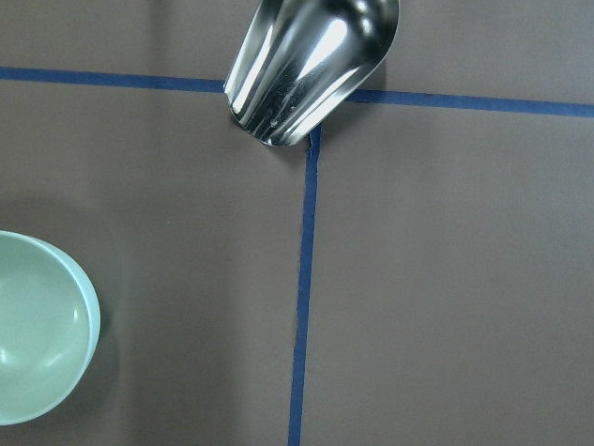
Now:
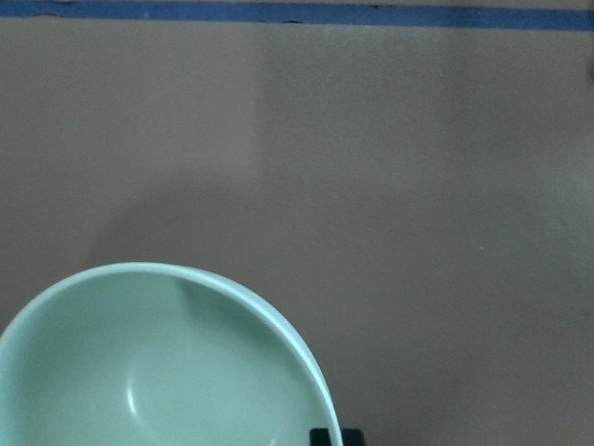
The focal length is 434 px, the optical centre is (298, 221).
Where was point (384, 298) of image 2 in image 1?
[110, 252]
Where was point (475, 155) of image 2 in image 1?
[162, 166]
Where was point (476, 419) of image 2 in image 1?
[165, 322]
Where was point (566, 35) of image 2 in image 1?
[213, 95]
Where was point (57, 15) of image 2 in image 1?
out of view
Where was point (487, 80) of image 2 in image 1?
[168, 121]
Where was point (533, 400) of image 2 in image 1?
[197, 310]
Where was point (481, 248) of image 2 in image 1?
[167, 221]
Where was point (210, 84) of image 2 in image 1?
out of view
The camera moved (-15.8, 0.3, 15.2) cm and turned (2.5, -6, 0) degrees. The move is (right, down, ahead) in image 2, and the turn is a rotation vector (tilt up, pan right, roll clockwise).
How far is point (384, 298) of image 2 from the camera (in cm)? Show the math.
Same point in image 1: (110, 252)
Lens distortion: small
With the camera's turn undone = (110, 252) rotated by (-2.5, 6, 0) degrees = (161, 270)
Shift in x = 161 - 384 = -223 px
Pixels from centre = 161 - 298 = -137 px
Depth = (focal length * move right - pixels from centre * move ahead) / shift = (434 * (-15.8) - (-137) * 15.2) / (-223) = (-6857.2 - (-2082.4)) / (-223) = -4774.8 / (-223) = 21.4 cm
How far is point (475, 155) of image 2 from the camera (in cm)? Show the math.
Same point in image 1: (162, 166)
Lens distortion: small
With the camera's turn undone = (162, 166) rotated by (-2.5, 6, 0) degrees = (211, 186)
Shift in x = 211 - 475 = -264 px
Pixels from centre = 211 - 298 = -87 px
Depth = (focal length * move right - pixels from centre * move ahead) / shift = (434 * (-15.8) - (-87) * 15.2) / (-264) = (-6857.2 - (-1322.4)) / (-264) = -5534.8 / (-264) = 21.0 cm
